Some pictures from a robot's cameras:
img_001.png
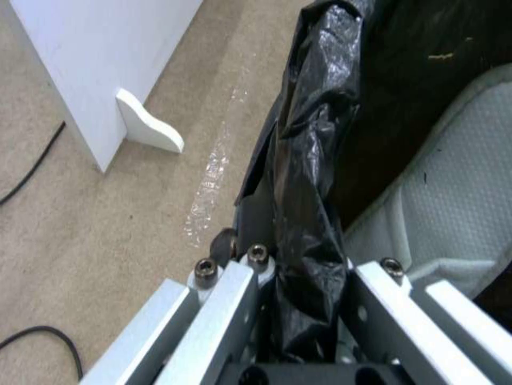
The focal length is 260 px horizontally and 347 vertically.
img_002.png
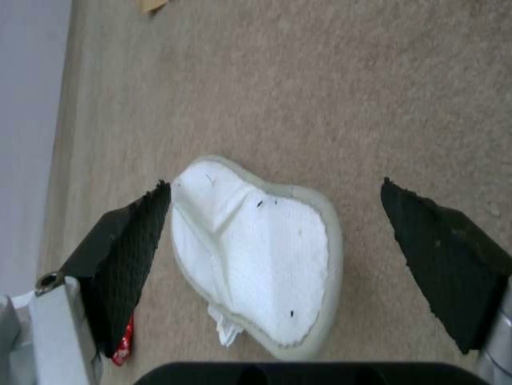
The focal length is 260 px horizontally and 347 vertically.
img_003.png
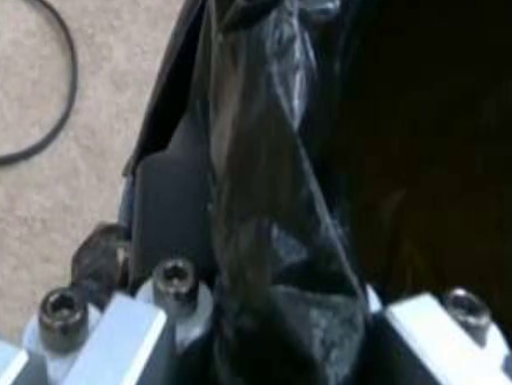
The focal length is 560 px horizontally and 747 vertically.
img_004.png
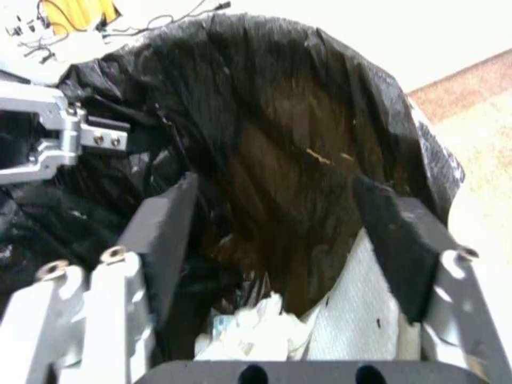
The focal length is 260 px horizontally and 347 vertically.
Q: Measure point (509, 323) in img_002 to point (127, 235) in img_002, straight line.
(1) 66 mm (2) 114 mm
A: 2
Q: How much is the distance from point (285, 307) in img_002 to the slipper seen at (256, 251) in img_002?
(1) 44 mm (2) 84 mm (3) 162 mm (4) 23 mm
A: 1
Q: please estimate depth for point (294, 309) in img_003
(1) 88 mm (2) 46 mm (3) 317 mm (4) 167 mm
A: 1
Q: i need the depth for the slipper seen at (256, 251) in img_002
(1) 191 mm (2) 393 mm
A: 1
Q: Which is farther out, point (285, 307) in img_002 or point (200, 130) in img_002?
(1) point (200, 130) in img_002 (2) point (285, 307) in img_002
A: 1
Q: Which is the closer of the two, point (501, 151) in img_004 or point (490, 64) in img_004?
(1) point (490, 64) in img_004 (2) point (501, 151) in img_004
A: 2
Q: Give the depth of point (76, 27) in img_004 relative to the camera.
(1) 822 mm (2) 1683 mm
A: 2
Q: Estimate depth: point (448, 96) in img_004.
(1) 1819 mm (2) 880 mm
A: 2
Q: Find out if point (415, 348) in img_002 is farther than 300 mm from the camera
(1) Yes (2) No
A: 2
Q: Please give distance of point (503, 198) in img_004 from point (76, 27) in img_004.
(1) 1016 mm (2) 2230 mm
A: 2
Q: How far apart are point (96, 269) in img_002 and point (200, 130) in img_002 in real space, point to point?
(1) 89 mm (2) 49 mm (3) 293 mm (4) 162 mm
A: 3
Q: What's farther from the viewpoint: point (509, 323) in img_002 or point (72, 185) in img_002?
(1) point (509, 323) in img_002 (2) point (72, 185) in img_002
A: 2
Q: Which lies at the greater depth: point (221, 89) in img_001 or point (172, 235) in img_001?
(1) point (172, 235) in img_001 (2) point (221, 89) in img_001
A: 2
